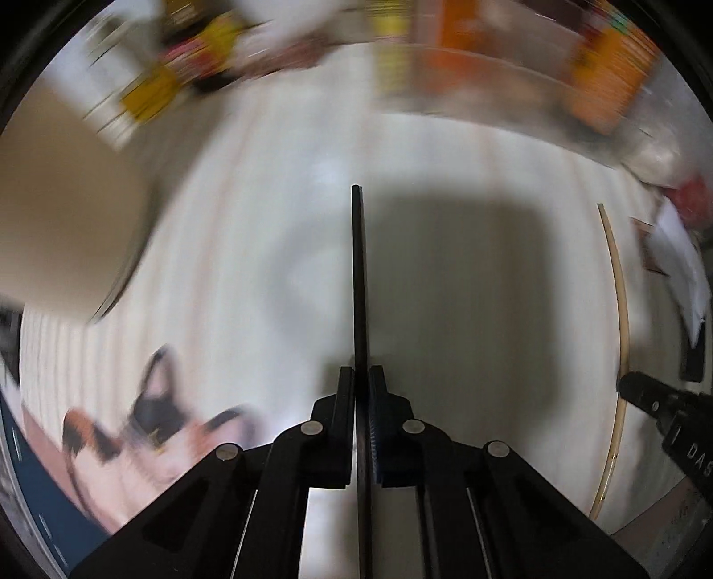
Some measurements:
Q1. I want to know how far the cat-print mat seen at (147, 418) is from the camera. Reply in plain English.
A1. About 133 millimeters.

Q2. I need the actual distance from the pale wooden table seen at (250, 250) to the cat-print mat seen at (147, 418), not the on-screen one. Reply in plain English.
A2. About 137 millimeters, straight-line.

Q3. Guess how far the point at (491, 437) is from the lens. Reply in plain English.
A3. Somewhere near 120 millimeters.

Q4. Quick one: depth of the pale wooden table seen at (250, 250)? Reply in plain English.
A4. Roughly 151 millimeters from the viewpoint.

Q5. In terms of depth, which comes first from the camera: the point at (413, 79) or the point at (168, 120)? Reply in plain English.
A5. The point at (413, 79) sits closer.

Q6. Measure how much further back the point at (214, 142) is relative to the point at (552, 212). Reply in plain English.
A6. Roughly 31 millimeters farther from the camera.

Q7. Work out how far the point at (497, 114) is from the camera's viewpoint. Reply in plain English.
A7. 143 millimeters from the camera.

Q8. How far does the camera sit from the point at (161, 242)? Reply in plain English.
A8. About 159 millimeters.

